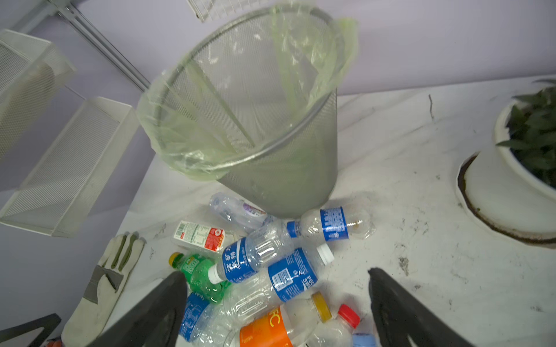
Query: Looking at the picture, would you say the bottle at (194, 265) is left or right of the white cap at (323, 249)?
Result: left
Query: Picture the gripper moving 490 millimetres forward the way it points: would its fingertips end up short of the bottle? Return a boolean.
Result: false
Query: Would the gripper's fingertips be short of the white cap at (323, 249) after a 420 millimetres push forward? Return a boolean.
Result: false
